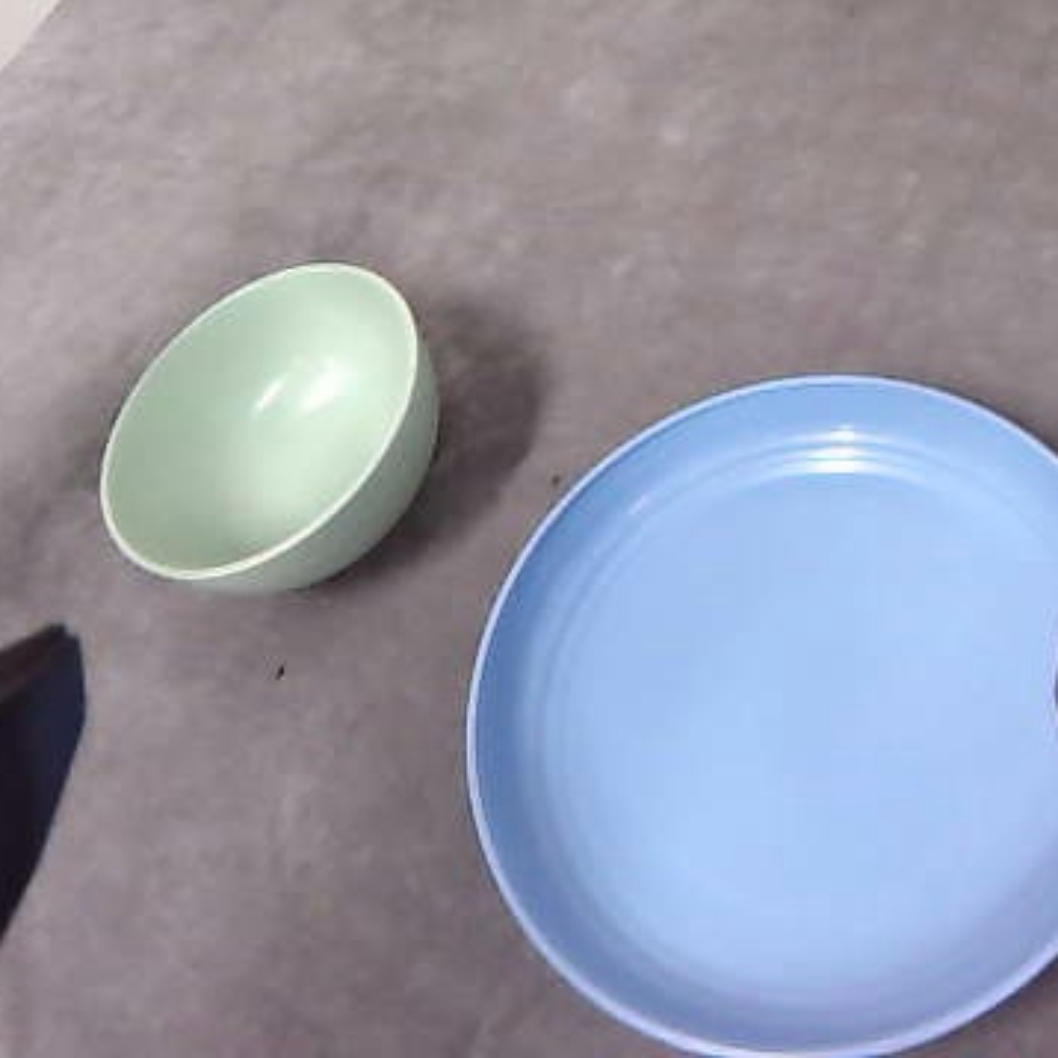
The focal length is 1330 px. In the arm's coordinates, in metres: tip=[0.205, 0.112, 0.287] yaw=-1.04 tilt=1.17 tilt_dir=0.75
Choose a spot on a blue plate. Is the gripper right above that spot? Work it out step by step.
Blue plate: at (778, 808)
Spot straight below the gripper: below the picture
Gap right in the picture: about -0.059 m
Gap up in the picture: about 0.099 m
Picture right, in the arm's axes = (cos(yaw), sin(yaw)) = (cos(-1.04), sin(-1.04)) = (0.506, -0.862)
Picture up, in the arm's axes = (-sin(yaw), cos(yaw)) = (0.862, 0.506)
Move = gap right * picture right + gap up * picture up = -0.059 * (0.506, -0.862) + 0.099 * (0.862, 0.506) = (0.055, 0.101) m
New position = tip + move = (0.205, 0.112) + (0.055, 0.101) = (0.260, 0.213) m
Length of the move = sqrt(0.055^2 + 0.101^2) = 0.115 m
Lined up (within 0.02 m)? 0.115 >= 0.02, so no
